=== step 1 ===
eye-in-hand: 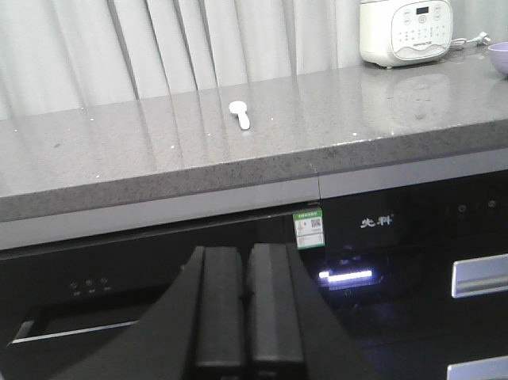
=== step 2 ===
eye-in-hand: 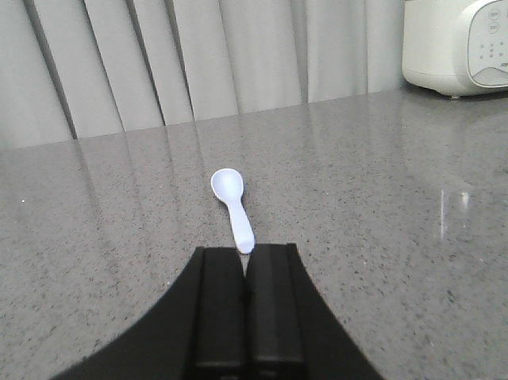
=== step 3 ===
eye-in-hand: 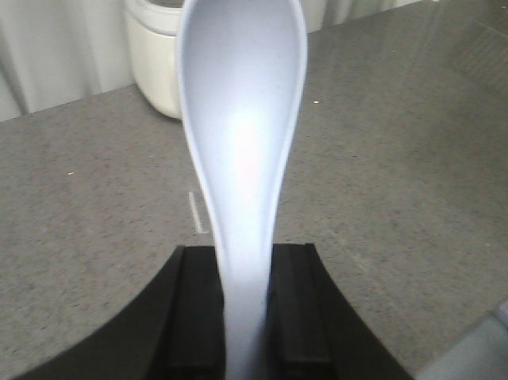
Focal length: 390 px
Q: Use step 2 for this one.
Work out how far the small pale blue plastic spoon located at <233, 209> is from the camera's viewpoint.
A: Approx. 379 millimetres.
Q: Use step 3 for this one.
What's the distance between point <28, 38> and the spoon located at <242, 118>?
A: Approx. 614 millimetres.
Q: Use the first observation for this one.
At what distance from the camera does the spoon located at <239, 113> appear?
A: Approx. 753 millimetres.
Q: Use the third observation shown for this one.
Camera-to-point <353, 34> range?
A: Approx. 890 millimetres.
